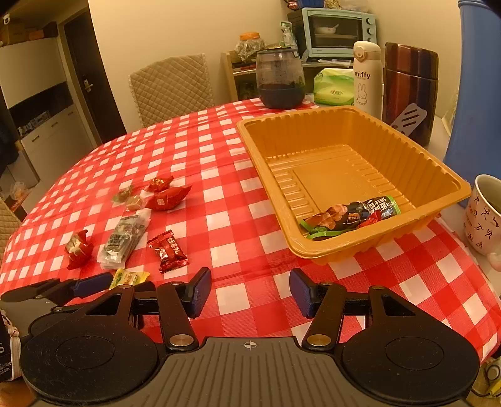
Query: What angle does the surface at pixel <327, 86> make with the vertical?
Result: 26°
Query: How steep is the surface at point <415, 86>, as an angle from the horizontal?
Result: 86°
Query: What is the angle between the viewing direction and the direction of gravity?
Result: 51°
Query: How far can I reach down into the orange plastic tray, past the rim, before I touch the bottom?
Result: 6 cm
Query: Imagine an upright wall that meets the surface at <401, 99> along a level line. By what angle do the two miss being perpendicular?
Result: 90°
